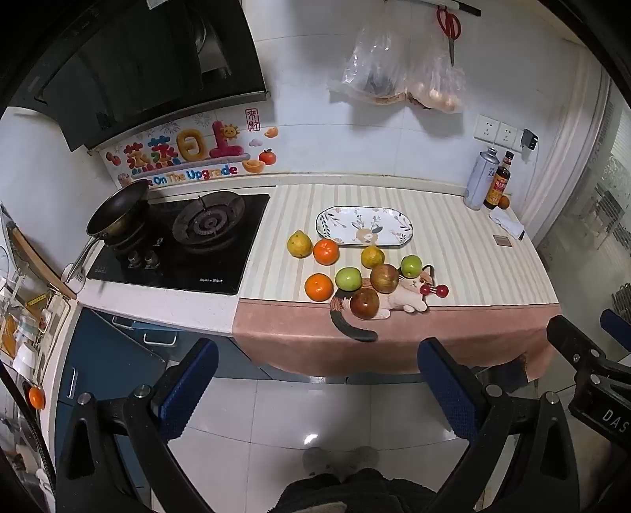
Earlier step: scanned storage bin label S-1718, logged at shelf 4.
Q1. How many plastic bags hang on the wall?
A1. two bags

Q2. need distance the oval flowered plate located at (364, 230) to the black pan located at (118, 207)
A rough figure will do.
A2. ~981 millimeters

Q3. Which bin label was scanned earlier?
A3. S-1718

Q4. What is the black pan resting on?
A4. the black stove

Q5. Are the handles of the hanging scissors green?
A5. Red

